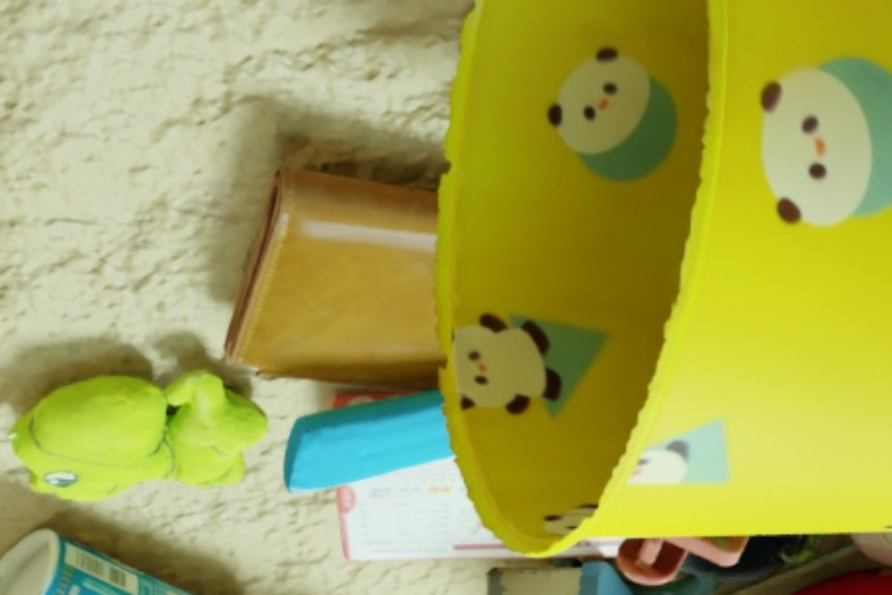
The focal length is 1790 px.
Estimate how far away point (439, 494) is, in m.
0.767
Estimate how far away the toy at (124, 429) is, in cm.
75.2
